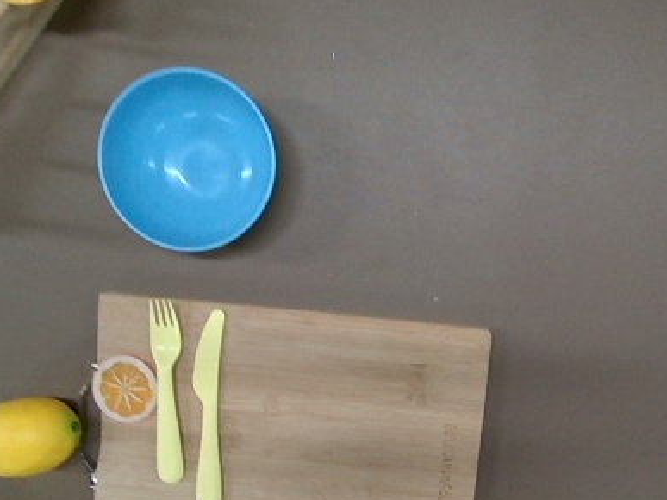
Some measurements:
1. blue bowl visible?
yes
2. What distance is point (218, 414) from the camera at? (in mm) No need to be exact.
approx. 571 millimetres
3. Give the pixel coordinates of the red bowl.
can't see any red bowl
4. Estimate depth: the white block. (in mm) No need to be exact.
no white block in this image
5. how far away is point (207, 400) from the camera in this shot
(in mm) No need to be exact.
approx. 570 millimetres
